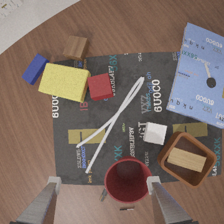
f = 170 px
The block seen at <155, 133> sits 0.319m from the camera.
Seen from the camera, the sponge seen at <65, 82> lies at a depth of 0.347m.
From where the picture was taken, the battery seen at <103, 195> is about 0.345m away.
